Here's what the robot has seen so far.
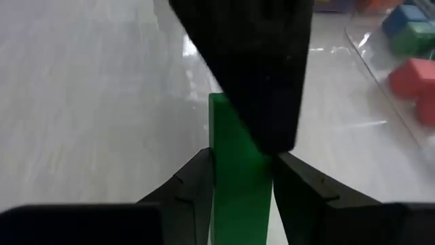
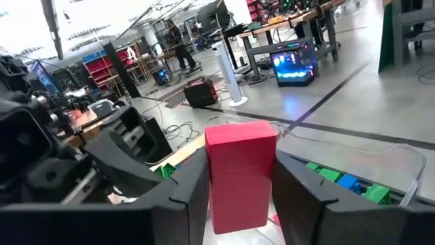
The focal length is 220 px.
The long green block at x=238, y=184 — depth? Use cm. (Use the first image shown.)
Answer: Approx. 10.0 cm
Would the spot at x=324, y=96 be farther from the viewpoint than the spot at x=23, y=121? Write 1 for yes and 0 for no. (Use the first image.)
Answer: 1
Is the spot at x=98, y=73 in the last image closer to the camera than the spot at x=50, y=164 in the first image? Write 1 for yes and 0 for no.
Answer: 0
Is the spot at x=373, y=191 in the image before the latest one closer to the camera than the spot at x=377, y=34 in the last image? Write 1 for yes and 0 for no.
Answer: 1
